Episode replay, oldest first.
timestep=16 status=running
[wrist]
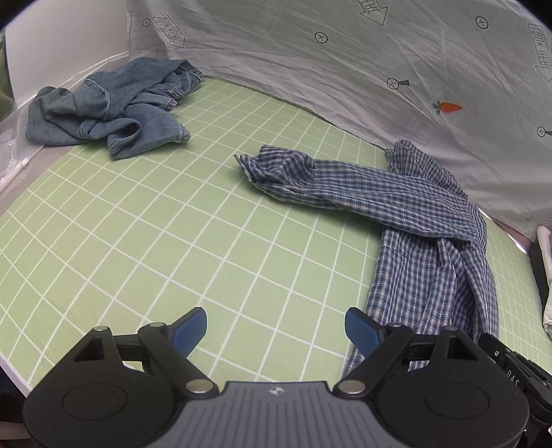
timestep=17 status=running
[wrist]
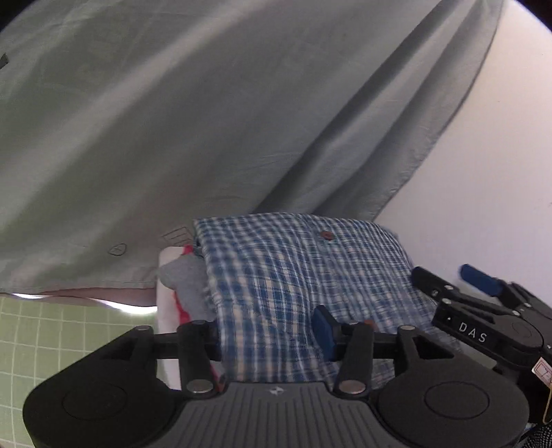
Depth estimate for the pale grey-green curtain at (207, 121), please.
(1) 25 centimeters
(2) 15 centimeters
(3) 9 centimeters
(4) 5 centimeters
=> 1
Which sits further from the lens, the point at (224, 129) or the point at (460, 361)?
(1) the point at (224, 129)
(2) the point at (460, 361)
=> 1
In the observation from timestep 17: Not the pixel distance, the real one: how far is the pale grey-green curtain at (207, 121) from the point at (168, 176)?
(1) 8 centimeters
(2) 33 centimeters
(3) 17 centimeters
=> 1
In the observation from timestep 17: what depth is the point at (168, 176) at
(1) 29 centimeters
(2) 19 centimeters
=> 1
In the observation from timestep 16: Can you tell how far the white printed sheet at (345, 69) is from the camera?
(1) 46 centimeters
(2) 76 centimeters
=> 1
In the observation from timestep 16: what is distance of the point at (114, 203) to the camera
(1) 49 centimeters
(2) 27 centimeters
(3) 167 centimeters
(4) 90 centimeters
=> 2
